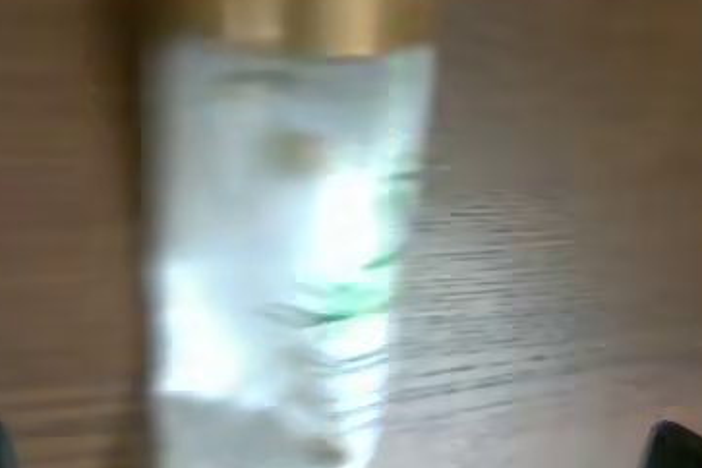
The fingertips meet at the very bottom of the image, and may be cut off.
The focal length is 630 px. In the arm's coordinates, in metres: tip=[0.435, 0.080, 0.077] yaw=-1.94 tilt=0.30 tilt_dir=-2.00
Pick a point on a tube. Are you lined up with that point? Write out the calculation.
Tube: at (279, 289)
Going straight down, the gripper lands at: (230, 224)
Gap right in the picture ≈ 0.014 m
Gap up in the picture ≈ -0.022 m
Picture right, in the arm's axes = (cos(yaw), sin(yaw)) = (cos(-1.94), sin(-1.94)) = (-0.361, -0.933)
Picture up, in the arm's axes = (-sin(yaw), cos(yaw)) = (0.933, -0.361)
Move = gap right · picture right + gap up · picture up = 0.014 · (-0.361, -0.933) + (-0.022) · (0.933, -0.361) = (-0.026, -0.005) m
Target = tip + move = (0.435, 0.080) + (-0.026, -0.005) = (0.409, 0.075) m
Length of the move = √((-0.026)² + (-0.005)²) = 0.026 m
Lined up (within 0.02 m)? 0.026 ≥ 0.02, so no
